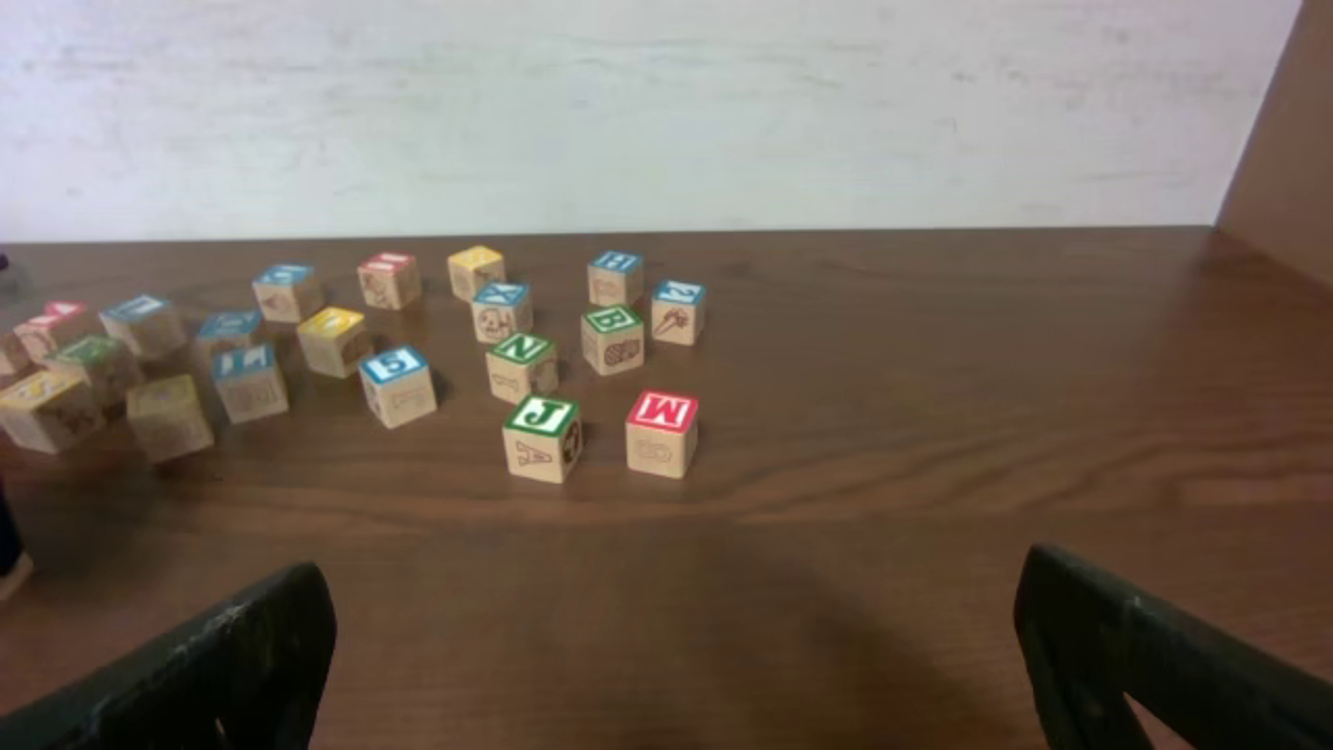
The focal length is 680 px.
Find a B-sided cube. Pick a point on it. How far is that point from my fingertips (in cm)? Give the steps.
Where the fingertips would meet: pixel (658, 619), depth ~ 9.5 cm
B-sided cube: pixel (544, 428), depth ~ 32.7 cm
Forward = object depth - fingertip depth = 32.7 - 9.5 = 23.2 cm
Right of the fingertips ~ -5.5 cm
Down from the fingertips ~ -0.7 cm
Straight-line distance = sqrt(forward**2 + right**2 + down**2) = sqrt(23.2**2 + (-5.5)**2 + (-0.7)**2) = 23.9 cm
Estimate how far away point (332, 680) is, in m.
0.252
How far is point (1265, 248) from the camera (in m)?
0.591
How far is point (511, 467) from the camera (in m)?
0.342
